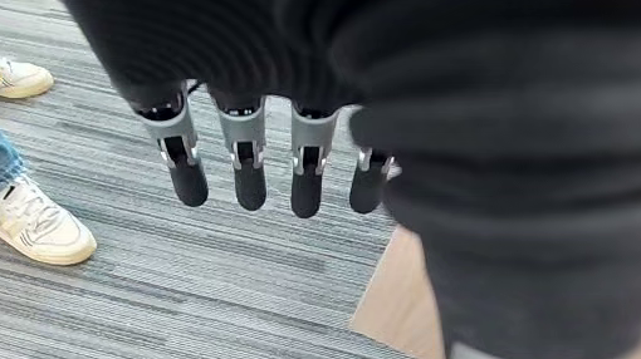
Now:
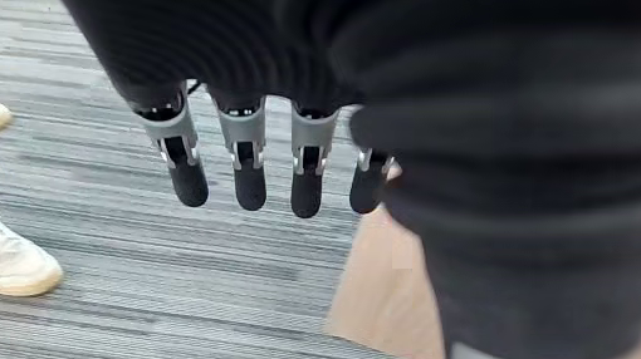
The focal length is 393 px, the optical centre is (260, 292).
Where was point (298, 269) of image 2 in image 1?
[325, 261]
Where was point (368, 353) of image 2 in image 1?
[390, 353]
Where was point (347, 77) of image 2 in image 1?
on the gripper
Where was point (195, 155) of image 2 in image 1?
on the gripper
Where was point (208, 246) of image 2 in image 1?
[237, 230]
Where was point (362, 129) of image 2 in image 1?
on the gripper
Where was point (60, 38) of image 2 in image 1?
hidden
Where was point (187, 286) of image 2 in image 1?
[217, 269]
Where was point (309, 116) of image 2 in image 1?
on the gripper
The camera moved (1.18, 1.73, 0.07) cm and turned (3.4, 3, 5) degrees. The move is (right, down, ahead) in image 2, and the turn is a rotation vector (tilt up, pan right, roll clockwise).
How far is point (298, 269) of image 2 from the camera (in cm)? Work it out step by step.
Same point in image 1: (325, 261)
Lens distortion: small
Corrected for the turn = (325, 261) rotated by (-3.4, -3, -5) degrees = (302, 280)
Shift in y = 280 − 269 = 11 px
Pixels from centre = 280 − 292 = -12 px
Depth = (focal length × move down − pixels from centre × move ahead) ÷ shift = (393 × 1.73 − (-12) × 0.07) ÷ 11 = (679.89 − (-0.84)) ÷ 11 = 680.73 ÷ 11 = 61.9 cm
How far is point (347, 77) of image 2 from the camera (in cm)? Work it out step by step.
Same point in image 1: it moves with the camera, so can't triangulate
Depth ≈ 6.5 cm
